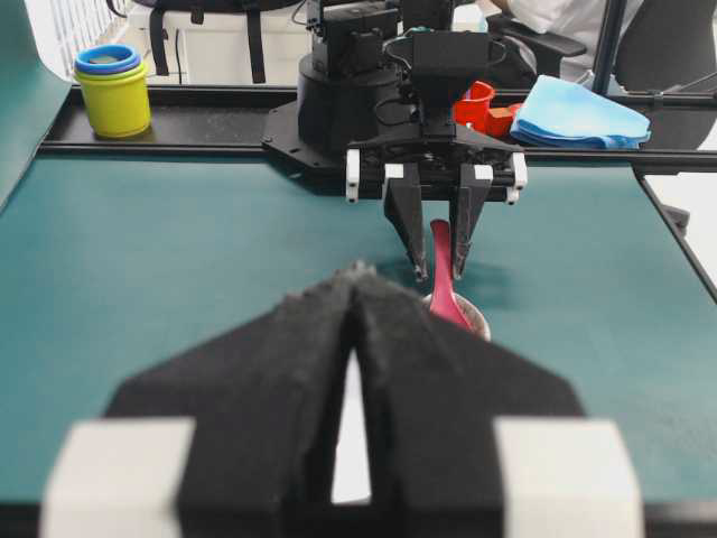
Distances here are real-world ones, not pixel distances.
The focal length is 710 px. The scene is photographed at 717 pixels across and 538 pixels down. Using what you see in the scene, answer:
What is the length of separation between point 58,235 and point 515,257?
16.23 inches

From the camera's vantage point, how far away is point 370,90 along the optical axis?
2.255 ft

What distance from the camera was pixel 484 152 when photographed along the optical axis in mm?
549

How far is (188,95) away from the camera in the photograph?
0.883 m

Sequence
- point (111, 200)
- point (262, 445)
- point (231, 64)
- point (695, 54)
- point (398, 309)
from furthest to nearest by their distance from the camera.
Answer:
point (231, 64), point (695, 54), point (111, 200), point (398, 309), point (262, 445)

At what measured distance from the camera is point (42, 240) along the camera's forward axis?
63.3cm

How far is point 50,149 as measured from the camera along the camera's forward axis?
0.758m

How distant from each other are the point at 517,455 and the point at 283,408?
0.072ft

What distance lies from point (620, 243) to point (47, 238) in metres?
0.524

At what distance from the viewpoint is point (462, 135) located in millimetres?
560

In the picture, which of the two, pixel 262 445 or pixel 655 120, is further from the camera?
pixel 655 120

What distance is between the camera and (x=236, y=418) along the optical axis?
6.7 cm

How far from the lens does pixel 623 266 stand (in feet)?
2.076

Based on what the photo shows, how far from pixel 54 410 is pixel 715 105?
89.2 centimetres

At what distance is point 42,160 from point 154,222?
18.1 cm

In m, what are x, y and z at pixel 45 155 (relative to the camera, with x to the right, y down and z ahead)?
(-0.322, -0.116, 0.761)

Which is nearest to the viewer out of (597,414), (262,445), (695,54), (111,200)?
(262,445)

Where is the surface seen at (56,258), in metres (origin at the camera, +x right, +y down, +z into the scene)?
(-0.249, -0.005, 0.613)

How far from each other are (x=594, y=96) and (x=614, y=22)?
12.7cm

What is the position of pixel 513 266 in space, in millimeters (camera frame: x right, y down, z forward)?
(148, 2, 628)

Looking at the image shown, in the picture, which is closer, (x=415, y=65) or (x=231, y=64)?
(x=415, y=65)

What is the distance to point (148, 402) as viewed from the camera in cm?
7.0
